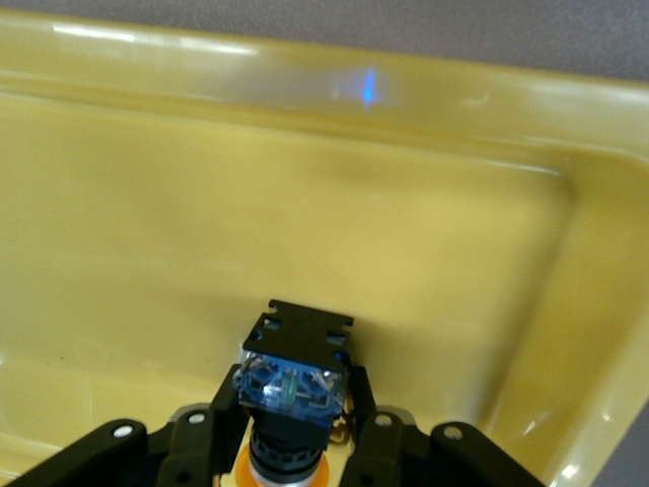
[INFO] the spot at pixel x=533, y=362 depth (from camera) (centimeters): 13
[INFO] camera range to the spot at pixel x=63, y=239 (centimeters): 15
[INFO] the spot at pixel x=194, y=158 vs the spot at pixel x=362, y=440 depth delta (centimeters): 2
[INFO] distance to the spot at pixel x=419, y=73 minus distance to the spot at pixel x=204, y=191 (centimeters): -5
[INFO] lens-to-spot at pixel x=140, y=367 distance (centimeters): 17
